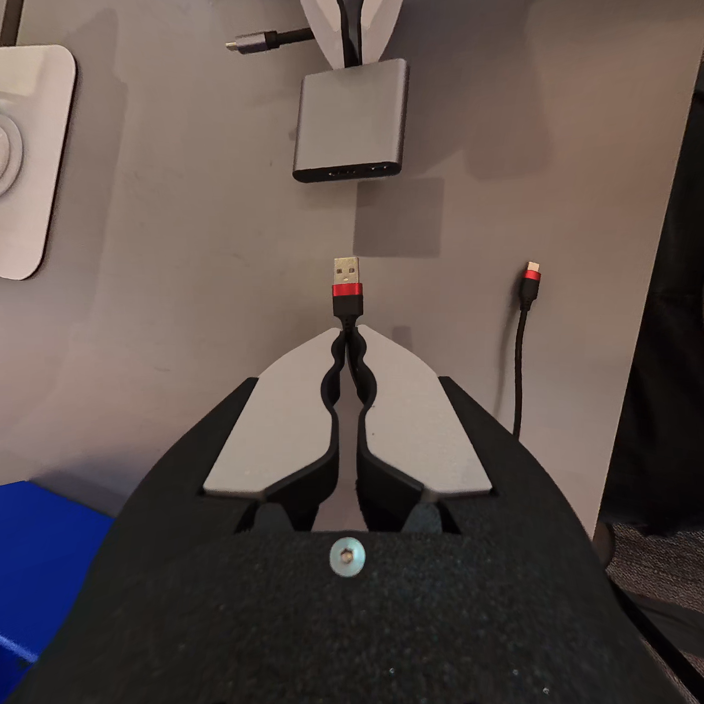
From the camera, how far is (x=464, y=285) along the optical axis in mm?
199

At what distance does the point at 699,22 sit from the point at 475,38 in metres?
0.125

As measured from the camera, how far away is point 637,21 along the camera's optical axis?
18.1 centimetres

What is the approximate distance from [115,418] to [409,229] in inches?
11.48

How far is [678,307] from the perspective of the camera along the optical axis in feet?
0.964

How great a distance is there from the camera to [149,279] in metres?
0.256

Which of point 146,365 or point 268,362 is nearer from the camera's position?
point 268,362

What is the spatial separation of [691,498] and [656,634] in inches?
18.12

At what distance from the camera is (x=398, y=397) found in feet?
0.284

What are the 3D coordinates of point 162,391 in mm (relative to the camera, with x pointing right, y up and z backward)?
(-160, -33, -249)

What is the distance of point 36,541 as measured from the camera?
0.677ft

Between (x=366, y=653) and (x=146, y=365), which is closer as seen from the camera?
(x=366, y=653)

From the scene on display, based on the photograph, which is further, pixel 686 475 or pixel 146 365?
pixel 686 475

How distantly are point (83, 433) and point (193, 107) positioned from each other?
0.301 m

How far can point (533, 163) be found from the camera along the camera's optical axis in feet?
0.629

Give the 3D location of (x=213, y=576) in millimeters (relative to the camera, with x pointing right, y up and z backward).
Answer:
(-22, -35, -47)

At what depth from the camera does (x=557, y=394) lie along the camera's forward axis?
18.5cm

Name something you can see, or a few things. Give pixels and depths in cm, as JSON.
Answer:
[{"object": "grey hub", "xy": [349, 118], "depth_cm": 14.8}]
